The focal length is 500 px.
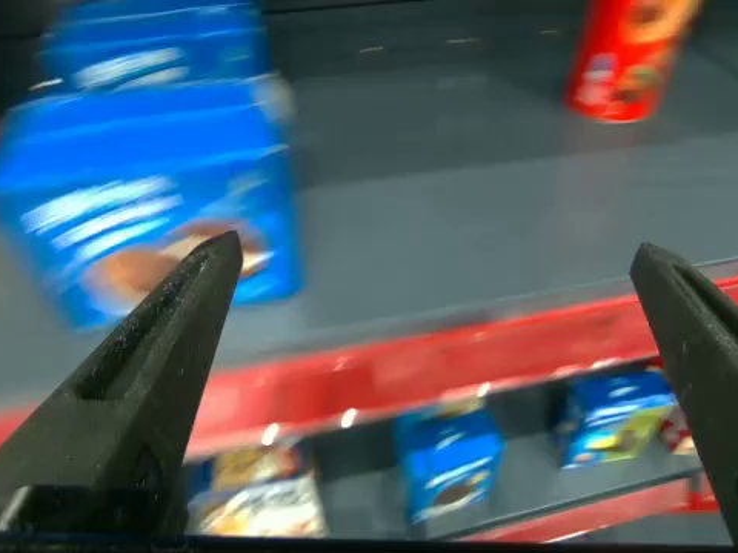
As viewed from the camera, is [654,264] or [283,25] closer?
[654,264]

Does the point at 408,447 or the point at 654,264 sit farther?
the point at 408,447

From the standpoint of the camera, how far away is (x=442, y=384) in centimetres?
27.5

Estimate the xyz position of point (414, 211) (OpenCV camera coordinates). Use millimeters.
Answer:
(30, -41, 323)

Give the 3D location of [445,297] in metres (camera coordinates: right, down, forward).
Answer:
(0.042, 0.012, 0.273)

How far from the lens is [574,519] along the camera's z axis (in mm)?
608

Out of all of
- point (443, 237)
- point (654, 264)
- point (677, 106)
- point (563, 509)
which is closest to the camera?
point (654, 264)

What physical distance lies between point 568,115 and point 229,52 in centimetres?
25.9

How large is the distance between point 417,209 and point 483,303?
0.277 feet

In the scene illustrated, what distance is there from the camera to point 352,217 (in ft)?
1.046

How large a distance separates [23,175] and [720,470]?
24.5 cm

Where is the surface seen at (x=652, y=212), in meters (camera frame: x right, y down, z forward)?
(0.186, -0.042, 0.318)

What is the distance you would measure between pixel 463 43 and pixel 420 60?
0.042 meters

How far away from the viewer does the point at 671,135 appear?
1.233 ft

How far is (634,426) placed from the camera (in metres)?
0.571

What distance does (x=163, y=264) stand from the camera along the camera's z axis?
246 millimetres

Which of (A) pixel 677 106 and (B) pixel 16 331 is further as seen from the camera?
(A) pixel 677 106

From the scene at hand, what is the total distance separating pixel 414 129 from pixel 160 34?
0.592 ft

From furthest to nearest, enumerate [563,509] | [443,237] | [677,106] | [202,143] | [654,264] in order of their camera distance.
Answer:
[563,509] > [677,106] > [443,237] > [202,143] > [654,264]

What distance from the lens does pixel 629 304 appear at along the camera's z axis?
27.7 centimetres

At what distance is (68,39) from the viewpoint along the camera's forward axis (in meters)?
0.301

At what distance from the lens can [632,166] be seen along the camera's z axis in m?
0.352

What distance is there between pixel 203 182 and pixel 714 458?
0.657ft
